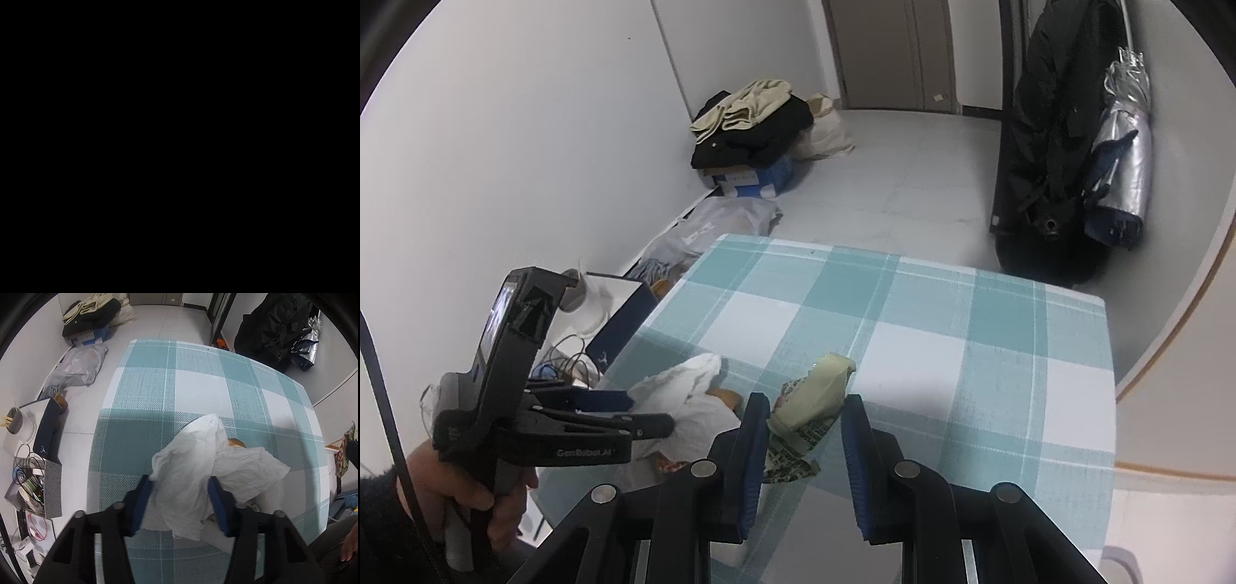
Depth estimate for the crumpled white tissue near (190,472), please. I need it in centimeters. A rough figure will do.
The range from the camera to the crumpled white tissue near (190,472) is 12 cm.

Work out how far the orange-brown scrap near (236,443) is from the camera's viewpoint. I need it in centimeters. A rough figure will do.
From the viewpoint of this photo, the orange-brown scrap near (236,443) is 14 cm away.

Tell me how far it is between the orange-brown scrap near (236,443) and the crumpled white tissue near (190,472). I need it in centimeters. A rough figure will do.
The distance separating the orange-brown scrap near (236,443) and the crumpled white tissue near (190,472) is roughly 6 cm.

